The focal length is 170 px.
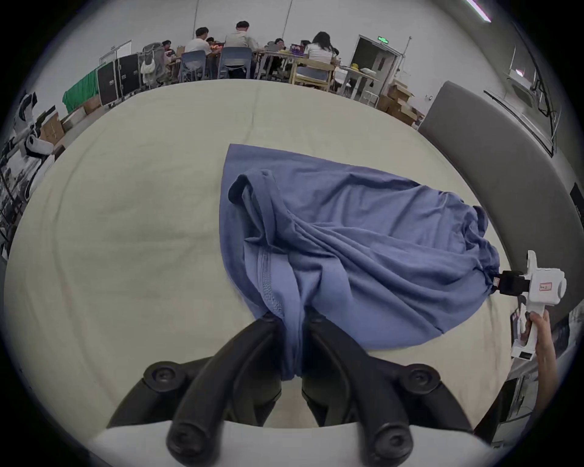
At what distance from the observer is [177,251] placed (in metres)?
0.15

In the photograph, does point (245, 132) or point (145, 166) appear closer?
point (145, 166)

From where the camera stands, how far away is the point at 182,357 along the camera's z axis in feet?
0.33

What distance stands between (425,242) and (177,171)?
0.38 meters

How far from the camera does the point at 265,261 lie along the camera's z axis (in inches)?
5.95

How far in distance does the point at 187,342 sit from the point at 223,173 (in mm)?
201

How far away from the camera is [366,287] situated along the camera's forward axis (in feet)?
0.52

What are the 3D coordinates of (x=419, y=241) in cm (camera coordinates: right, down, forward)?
(18.8, 1.1, 21.0)

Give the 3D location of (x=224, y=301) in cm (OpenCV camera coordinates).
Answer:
(-5.9, 5.8, 13.6)

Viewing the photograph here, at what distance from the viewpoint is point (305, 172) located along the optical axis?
23.9cm

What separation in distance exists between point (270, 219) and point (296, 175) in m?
0.10

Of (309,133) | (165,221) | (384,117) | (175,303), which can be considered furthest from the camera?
(384,117)

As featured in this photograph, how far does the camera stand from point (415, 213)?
0.799 ft

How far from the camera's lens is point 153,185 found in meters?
0.18

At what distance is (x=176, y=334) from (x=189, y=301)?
33mm

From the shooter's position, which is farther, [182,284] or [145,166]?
[145,166]

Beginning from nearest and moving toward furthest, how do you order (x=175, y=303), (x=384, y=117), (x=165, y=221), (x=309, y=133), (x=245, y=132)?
(x=175, y=303)
(x=165, y=221)
(x=245, y=132)
(x=309, y=133)
(x=384, y=117)

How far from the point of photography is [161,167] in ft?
0.67

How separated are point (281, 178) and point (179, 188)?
0.451 ft

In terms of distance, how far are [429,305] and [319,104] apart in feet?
2.27

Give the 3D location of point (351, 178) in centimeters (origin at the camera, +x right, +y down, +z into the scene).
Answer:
(9.2, -8.6, 24.8)

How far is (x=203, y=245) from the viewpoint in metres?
0.16

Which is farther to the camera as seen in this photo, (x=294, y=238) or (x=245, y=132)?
(x=245, y=132)
